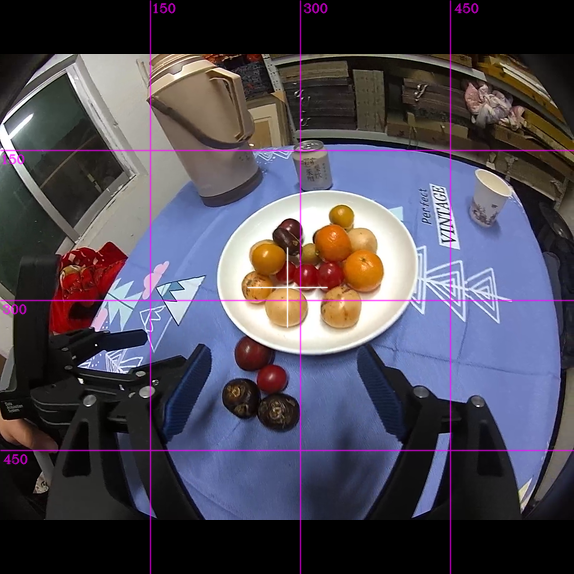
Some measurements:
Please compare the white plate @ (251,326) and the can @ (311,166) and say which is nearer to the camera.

white plate

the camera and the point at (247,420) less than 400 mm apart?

Yes

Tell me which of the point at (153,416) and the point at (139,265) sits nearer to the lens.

point at (153,416)

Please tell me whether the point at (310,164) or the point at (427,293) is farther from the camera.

point at (310,164)

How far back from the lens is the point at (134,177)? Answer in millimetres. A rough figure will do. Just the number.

1036

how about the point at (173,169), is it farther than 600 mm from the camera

Yes

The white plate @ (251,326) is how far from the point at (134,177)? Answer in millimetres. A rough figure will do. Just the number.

1432

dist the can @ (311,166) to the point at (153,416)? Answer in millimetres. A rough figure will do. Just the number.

388

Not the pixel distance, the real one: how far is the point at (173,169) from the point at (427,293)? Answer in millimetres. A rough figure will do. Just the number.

1559

